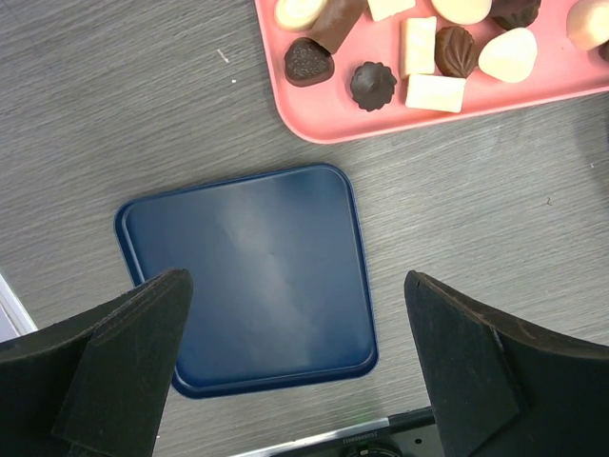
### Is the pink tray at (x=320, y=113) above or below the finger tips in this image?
above

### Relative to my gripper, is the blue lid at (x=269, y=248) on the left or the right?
left

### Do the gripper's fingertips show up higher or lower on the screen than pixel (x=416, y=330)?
higher

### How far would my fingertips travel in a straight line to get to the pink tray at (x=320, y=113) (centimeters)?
15.2 cm

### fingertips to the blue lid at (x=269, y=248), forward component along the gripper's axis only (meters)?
0.098 m

